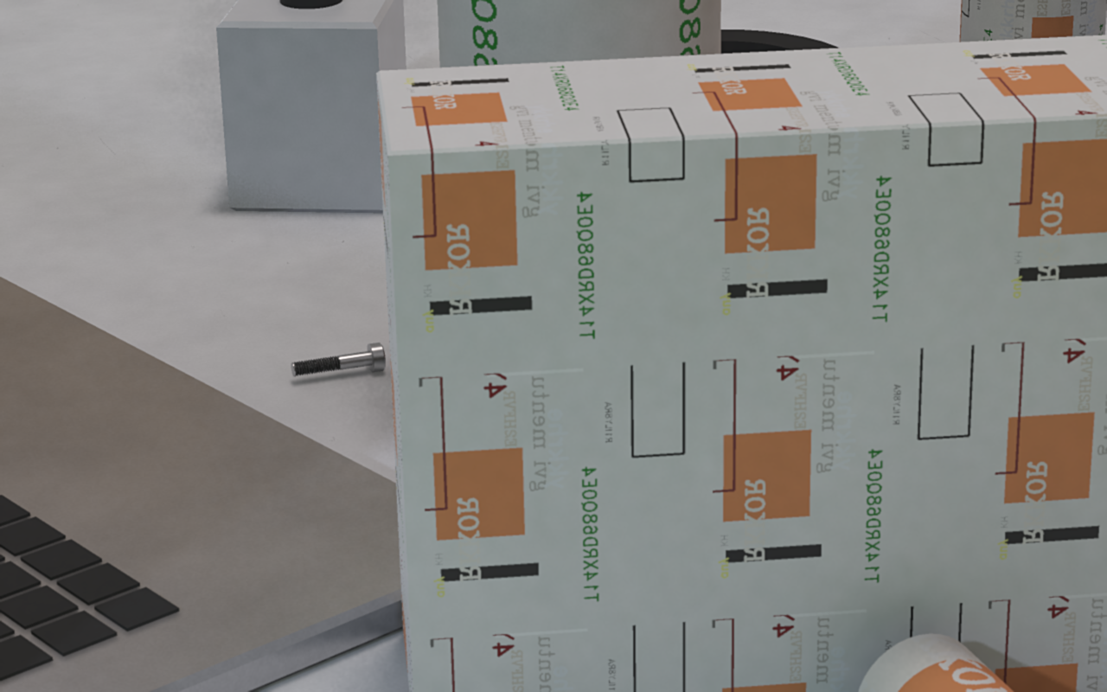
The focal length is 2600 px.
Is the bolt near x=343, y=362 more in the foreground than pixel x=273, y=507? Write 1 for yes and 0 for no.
0

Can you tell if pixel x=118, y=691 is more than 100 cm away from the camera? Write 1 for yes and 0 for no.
0

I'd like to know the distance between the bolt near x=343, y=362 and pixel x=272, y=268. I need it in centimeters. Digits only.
10.6

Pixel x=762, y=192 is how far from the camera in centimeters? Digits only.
58.7

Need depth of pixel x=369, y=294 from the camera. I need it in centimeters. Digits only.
91.8

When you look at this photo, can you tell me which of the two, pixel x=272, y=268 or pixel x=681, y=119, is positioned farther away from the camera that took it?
pixel x=272, y=268

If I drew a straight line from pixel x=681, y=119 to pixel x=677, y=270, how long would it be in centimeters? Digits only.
3.4

